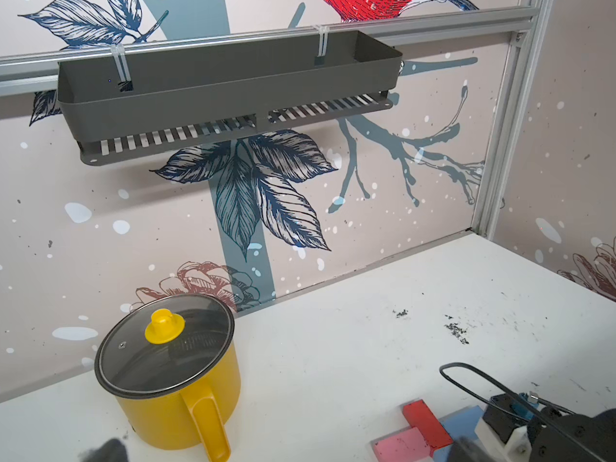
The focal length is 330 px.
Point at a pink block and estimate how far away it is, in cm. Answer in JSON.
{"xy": [404, 448], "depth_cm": 38.8}
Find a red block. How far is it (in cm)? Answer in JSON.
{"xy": [418, 413], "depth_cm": 42.2}
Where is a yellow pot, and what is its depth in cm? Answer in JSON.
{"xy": [166, 365], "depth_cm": 37.6}
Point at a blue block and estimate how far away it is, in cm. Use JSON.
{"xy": [459, 424], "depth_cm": 40.7}
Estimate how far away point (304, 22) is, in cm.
50.3
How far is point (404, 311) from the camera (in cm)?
60.1
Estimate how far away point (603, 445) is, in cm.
17.6
